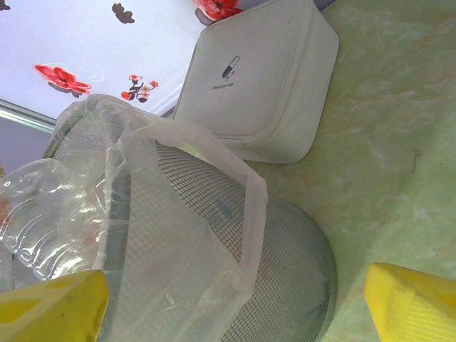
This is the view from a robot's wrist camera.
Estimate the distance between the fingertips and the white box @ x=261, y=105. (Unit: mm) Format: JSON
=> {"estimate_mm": 298}
